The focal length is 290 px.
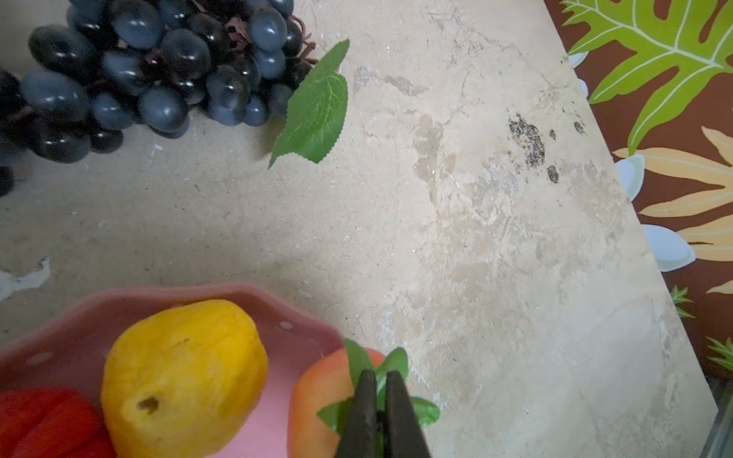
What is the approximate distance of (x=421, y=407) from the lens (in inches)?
4.03

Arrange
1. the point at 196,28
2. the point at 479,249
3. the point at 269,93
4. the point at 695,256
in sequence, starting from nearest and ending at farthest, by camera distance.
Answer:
the point at 196,28
the point at 269,93
the point at 479,249
the point at 695,256

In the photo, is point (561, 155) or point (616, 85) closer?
point (561, 155)

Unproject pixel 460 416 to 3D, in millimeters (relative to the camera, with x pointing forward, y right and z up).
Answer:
(202, 66, -122)

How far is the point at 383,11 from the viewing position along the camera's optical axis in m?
0.254

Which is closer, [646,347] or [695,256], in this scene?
[646,347]

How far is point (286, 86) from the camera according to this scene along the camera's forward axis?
0.166m

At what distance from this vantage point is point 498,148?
277mm

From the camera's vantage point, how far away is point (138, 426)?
83 mm

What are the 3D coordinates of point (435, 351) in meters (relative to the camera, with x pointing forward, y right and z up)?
(0.205, 0.049, -0.081)

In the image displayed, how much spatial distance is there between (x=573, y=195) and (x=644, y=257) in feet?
0.459

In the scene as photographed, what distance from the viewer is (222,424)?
0.105 metres

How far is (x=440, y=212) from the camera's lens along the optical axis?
23.2 cm

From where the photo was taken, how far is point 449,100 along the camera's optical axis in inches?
10.38

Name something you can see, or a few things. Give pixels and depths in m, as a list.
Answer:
- yellow toy lemon (185,386): 0.091 m

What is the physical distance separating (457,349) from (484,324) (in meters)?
0.032

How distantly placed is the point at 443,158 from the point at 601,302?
226mm
